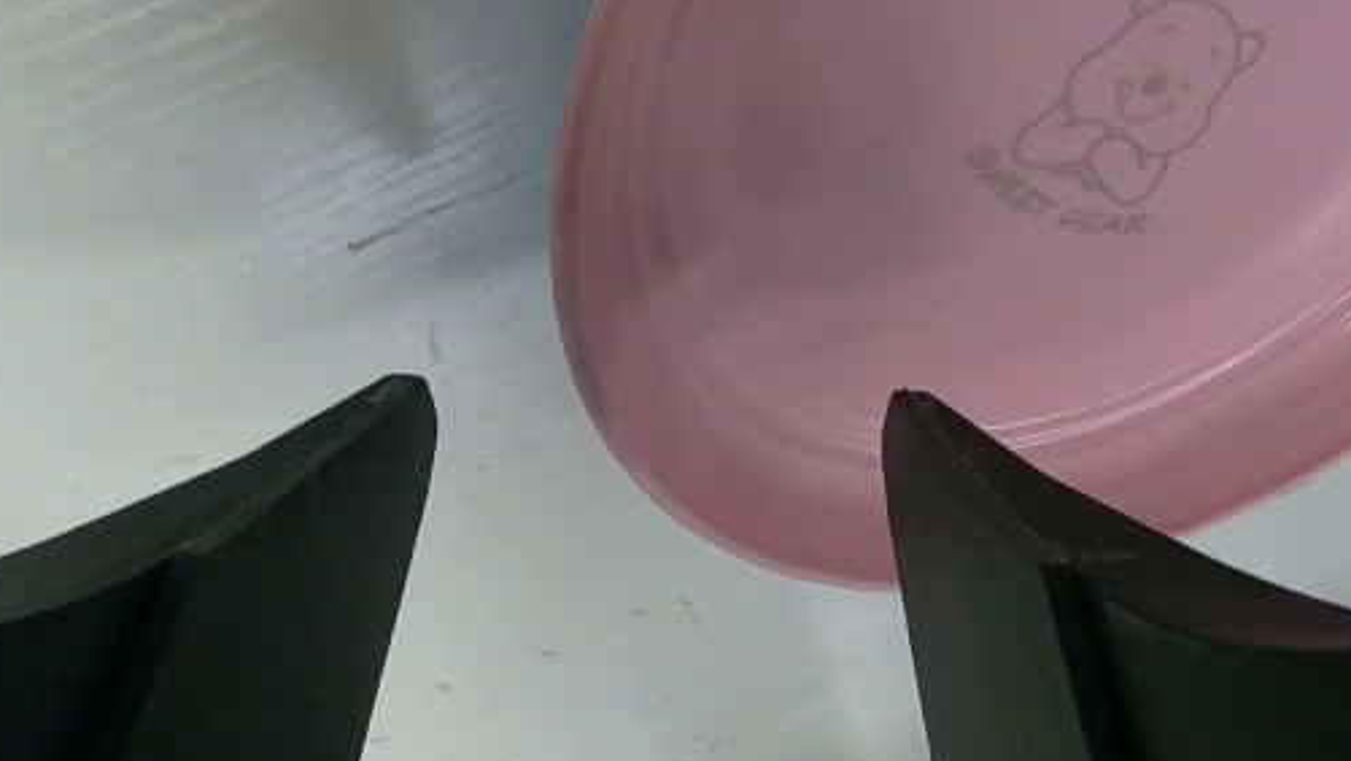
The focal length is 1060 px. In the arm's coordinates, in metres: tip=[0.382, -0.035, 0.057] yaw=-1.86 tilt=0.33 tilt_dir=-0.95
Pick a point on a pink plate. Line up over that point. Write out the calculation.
Pink plate: pixel (1128, 63)
Where the gripper would land: (628, 320)
Error right in the image ~ 0.082 m
Error up in the image ~ 0.032 m
Image right, in the arm's axes = (cos(yaw), sin(yaw)) = (cos(-1.86), sin(-1.86)) = (-0.285, -0.958)
Image up, in the arm's axes = (-sin(yaw), cos(yaw)) = (0.958, -0.285)
Move = error right * image right + error up * image up = 0.082 * (-0.285, -0.958) + 0.032 * (0.958, -0.285) = (0.007, -0.088) m
Target = tip + move = (0.382, -0.035) + (0.007, -0.088) = (0.389, -0.123) m
Length of the move = sqrt(0.007**2 + (-0.088)**2) = 0.088 m
Already lined up (within 0.02 m)? 0.088 >= 0.02, so no
